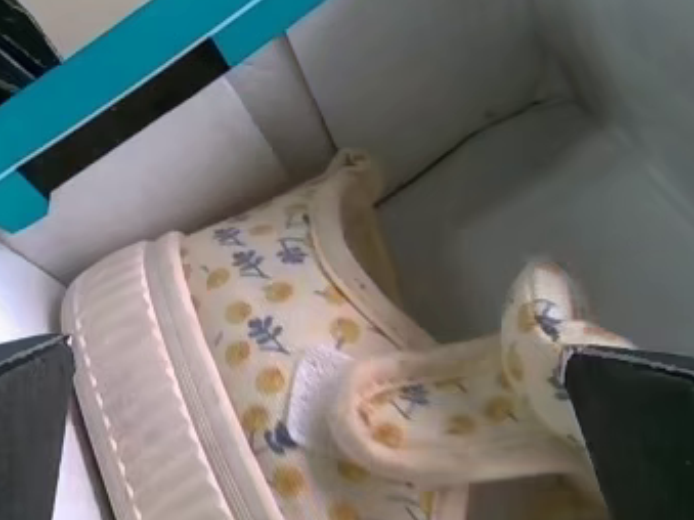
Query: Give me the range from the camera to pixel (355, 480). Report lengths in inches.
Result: 6.1
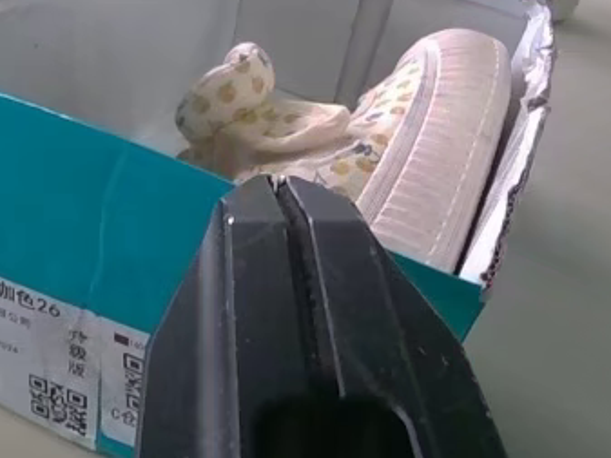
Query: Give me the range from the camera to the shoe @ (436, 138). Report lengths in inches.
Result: 7.3
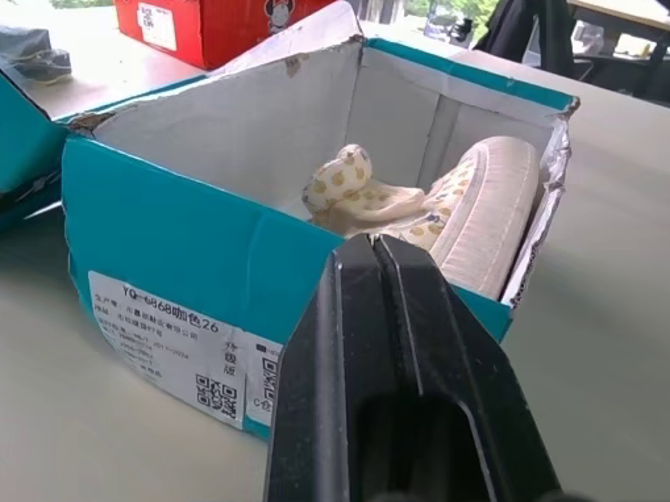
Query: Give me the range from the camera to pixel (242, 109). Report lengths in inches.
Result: 8.7
